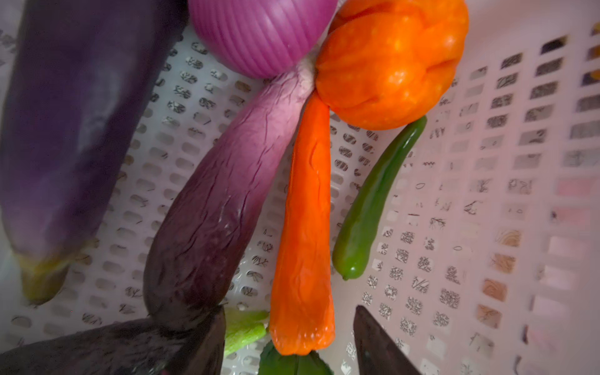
If the white basket seen at column 494, row 198 were shoved to the right across the picture, would it head toward the middle or the edge?
the edge

After turning the picture upside down, would the onion end up nearer the top edge than the carrot?
no

